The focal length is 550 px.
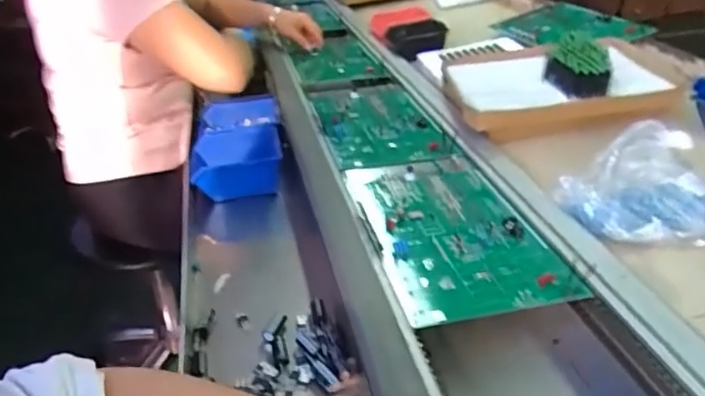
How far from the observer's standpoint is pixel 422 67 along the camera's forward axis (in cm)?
124.4

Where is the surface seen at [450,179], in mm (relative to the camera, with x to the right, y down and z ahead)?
(135, -26, 762)

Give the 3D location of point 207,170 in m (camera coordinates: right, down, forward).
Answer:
(-0.206, -0.040, 0.789)

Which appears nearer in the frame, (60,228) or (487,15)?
(487,15)

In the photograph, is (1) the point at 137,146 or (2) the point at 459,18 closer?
(1) the point at 137,146

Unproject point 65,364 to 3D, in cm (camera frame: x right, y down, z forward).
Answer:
(-17.6, 10.3, 34.1)

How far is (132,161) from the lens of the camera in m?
1.083

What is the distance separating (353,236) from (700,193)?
39.5 cm

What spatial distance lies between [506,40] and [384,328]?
0.888 meters

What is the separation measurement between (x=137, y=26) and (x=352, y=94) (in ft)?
1.309

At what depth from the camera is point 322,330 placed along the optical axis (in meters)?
0.560

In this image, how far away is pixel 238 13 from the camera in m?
1.334

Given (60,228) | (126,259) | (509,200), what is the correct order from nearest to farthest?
(509,200), (126,259), (60,228)

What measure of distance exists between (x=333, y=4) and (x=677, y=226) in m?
1.560

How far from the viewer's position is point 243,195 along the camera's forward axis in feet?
2.727

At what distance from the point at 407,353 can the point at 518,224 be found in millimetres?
236

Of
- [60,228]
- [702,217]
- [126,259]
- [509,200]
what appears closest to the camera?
[702,217]

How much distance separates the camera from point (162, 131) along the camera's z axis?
1104 millimetres

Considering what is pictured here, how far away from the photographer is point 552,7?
130.7 cm

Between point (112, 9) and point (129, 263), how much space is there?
51.6cm

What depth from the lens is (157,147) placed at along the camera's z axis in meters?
1.093

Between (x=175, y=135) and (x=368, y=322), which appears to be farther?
(x=175, y=135)

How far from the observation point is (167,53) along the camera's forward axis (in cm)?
100.6
